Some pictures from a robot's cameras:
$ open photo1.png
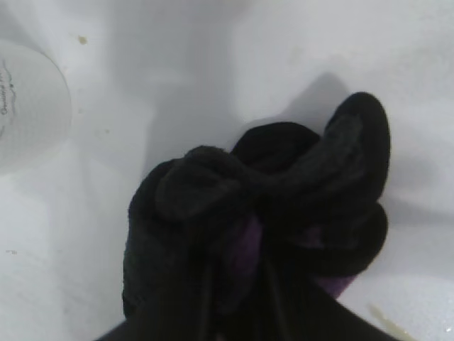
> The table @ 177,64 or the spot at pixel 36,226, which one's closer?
The table @ 177,64
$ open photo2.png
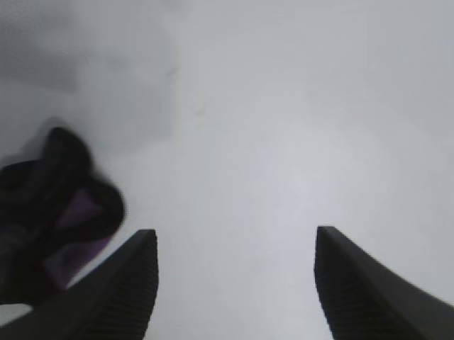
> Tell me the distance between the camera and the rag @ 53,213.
24.3 cm
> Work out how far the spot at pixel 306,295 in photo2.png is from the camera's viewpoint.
30.1 cm
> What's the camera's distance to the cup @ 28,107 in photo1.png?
13.4 cm
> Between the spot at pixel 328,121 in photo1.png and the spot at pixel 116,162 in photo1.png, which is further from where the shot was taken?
The spot at pixel 116,162 in photo1.png
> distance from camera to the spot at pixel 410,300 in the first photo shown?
12.1 cm
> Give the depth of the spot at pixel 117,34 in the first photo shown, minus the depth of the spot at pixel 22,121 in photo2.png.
-10.3 cm
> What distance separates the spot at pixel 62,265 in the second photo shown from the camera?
24.8 cm
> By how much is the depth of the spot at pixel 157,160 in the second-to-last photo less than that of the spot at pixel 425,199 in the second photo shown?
16.6 cm
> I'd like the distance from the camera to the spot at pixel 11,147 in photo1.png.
13.3 cm
